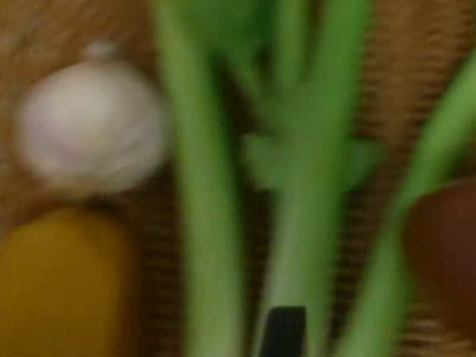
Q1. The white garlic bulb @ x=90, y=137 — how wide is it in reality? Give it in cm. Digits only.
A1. 4.8

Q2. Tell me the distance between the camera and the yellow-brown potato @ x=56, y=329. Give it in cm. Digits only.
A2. 32.2

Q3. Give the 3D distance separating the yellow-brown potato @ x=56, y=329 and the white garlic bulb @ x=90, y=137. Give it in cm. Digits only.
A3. 6.2

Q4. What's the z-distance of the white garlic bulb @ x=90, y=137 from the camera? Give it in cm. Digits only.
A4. 33.1

